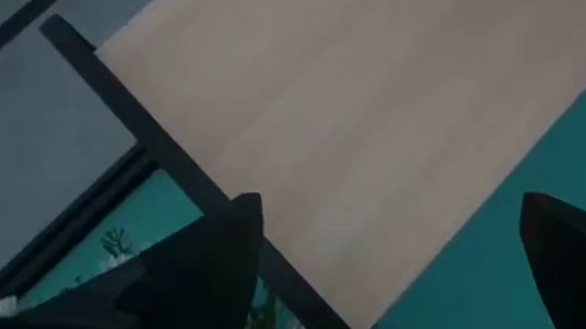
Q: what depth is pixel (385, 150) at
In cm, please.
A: 22.0
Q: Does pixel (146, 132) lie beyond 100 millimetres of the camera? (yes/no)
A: yes
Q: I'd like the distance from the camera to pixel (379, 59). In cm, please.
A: 23.1
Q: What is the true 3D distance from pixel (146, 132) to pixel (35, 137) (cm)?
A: 138.6
